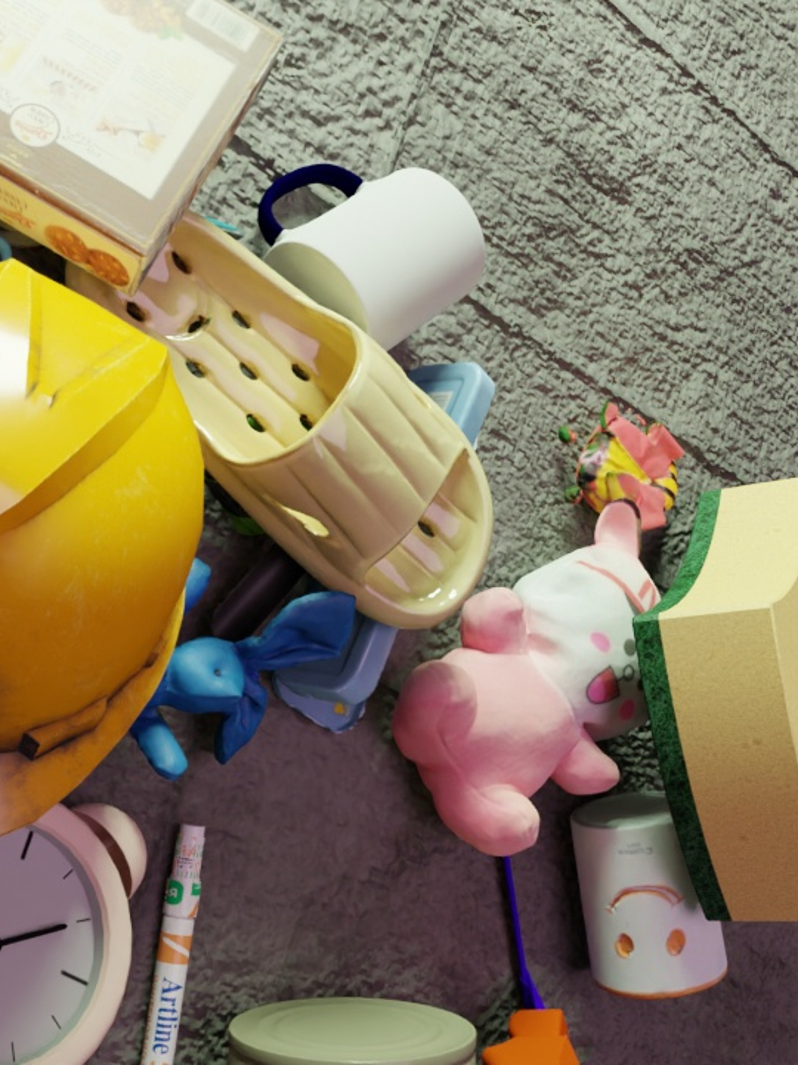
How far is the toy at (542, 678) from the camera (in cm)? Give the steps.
Edge pixels: (401, 753), (655, 584)
Real size across the line of sight ≈ 17.9 cm
Size in pixels = sqrt((655 - 401)^2 + (753 - 584)^2) = 305 px
Focal length ≈ 1360 px
Distance = focal length * real size / size in pixels = 1360 * 17.9 / 305 = 79.8 cm
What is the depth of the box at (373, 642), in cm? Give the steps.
Edge pixels: (468, 362), (307, 720)
Real size across the line of sight ≈ 21.7 cm
Size in pixels = sqrt((468 - 307)^2 + (720 - 362)^2) = 393 px
Distance = focal length * real size / size in pixels = 1360 * 21.7 / 393 = 75.1 cm
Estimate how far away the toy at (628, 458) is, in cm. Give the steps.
Edge pixels: (559, 438), (678, 483)
Real size across the line of sight ≈ 8.2 cm
Size in pixels = sqrt((678 - 559)^2 + (483 - 438)^2) = 127 px
Distance = focal length * real size / size in pixels = 1360 * 8.2 / 127 = 87.8 cm
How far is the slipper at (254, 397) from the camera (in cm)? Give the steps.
Edge pixels: (68, 264), (432, 628)
Real size across the line of sight ≈ 24.6 cm
Size in pixels = sqrt((432 - 68)^2 + (628 - 264)^2) = 515 px
Distance = focal length * real size / size in pixels = 1360 * 24.6 / 515 = 65.0 cm
